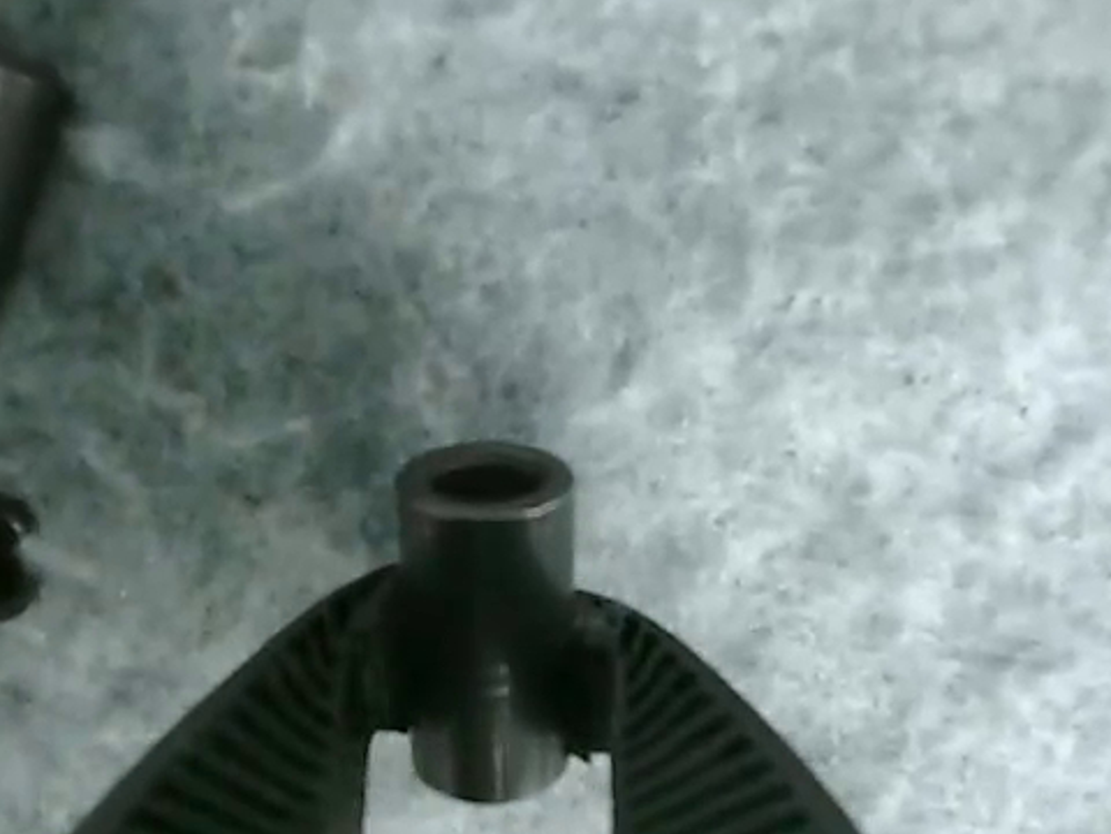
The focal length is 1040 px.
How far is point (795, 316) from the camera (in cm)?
13.5
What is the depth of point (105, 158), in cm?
14.4
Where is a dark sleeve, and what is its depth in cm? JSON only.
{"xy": [484, 540], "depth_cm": 10.5}
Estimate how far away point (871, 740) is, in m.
0.14
